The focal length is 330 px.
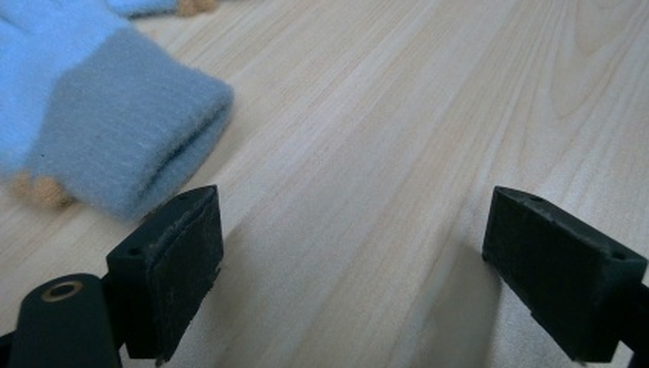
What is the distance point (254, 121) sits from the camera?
128 millimetres

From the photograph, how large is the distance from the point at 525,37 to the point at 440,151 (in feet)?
0.261

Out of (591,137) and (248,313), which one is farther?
(591,137)

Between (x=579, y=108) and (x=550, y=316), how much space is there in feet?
0.331

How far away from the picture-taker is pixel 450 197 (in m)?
0.114

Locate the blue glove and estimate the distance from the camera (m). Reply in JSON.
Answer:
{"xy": [92, 131], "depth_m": 0.111}

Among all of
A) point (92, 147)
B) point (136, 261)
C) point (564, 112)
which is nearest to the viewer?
point (136, 261)

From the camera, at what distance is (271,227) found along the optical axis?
0.108m

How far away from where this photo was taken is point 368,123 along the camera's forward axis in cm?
12.8

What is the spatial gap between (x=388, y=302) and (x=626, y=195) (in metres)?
0.093

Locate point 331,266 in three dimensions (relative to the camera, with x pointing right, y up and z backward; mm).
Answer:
(2, -25, -103)

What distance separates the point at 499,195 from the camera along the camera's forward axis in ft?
0.276

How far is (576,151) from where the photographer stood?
122 millimetres

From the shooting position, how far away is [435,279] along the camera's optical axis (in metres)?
0.101

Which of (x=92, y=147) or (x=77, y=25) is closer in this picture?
(x=92, y=147)

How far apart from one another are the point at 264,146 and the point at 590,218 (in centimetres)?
11.5

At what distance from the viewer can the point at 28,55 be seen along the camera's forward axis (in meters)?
0.132

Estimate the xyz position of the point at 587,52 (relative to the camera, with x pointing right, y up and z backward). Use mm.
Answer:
(117, 58, -147)
